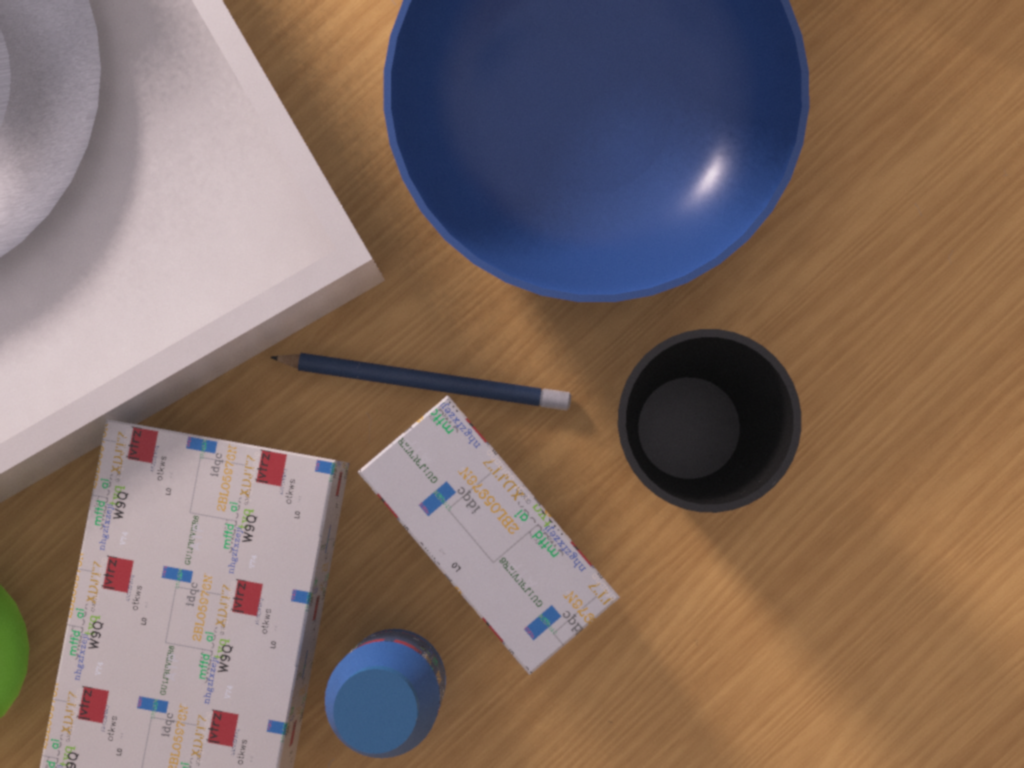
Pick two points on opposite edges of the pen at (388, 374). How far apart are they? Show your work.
Real span ≈ 12.6 cm
Endpoints: (270, 357), (570, 401)
Apparent span = √((570 - 270)² + (401 - 357)²) = 303 px
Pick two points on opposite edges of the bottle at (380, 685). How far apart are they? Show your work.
Real span ≈ 4.2 cm
Endpoints: (348, 653), (427, 733)
Apparent span = √((427 - 348)² + (733 - 653)²) = 112 px
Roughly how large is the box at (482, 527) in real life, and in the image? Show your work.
Real span ≈ 8.7 cm
Endpoints: (403, 434), (574, 636)
Apparent span = √((574 - 403)² + (636 - 434)²) = 265 px
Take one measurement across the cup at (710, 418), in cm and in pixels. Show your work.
Real span ≈ 6.8 cm
Endpoints: (710, 329), (710, 512)
Apparent span = 512 - 329 = 183 px
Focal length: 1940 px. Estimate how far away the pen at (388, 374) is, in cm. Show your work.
Depth = focal length · real span / apparent span = 1940 · 12.6 / 303 = 80.7 cm
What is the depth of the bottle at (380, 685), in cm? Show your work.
Depth = focal length · real span / apparent span = 1940 · 4.2 / 112 = 72.8 cm
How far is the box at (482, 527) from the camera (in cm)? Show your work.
Depth = focal length · real span / apparent span = 1940 · 8.7 / 265 = 63.7 cm
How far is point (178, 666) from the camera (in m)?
0.743
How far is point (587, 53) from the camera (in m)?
0.817
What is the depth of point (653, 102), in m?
0.816
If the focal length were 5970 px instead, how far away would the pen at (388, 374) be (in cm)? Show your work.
Depth = focal length · real span / apparent span = 5970 · 12.6 / 303 = 248.3 cm
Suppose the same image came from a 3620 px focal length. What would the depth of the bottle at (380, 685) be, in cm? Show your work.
Depth = focal length · real span / apparent span = 3620 · 4.2 / 112 = 135.8 cm
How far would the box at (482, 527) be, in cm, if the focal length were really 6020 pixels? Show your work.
Depth = focal length · real span / apparent span = 6020 · 8.7 / 265 = 197.6 cm
